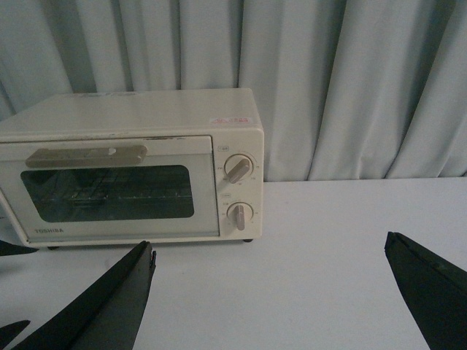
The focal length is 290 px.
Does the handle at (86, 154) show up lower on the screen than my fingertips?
no
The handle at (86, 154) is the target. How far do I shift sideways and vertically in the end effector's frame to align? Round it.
0.18 metres to the left and 0.08 metres down
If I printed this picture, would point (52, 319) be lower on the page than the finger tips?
yes
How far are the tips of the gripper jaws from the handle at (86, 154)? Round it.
0.30 metres
